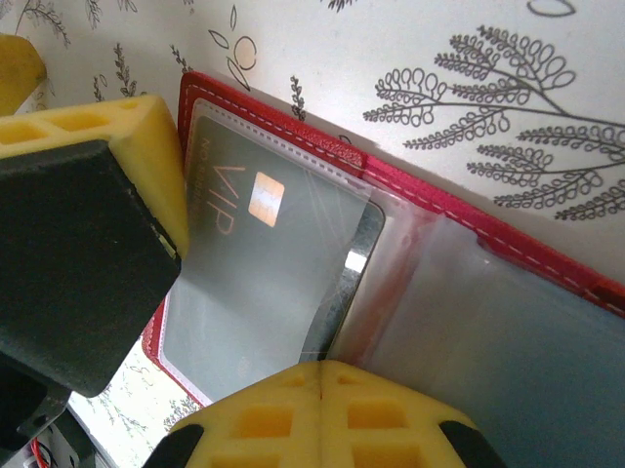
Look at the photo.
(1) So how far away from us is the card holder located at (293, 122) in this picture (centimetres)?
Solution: That's 8.4 centimetres.
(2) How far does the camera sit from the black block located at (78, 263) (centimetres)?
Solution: Around 7.0 centimetres.
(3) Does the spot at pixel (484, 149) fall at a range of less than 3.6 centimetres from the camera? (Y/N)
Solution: N
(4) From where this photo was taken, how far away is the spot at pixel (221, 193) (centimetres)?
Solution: Approximately 9.8 centimetres.
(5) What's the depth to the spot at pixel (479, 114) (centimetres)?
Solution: About 6.3 centimetres from the camera.
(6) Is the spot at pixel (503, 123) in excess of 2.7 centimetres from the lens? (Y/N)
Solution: Y
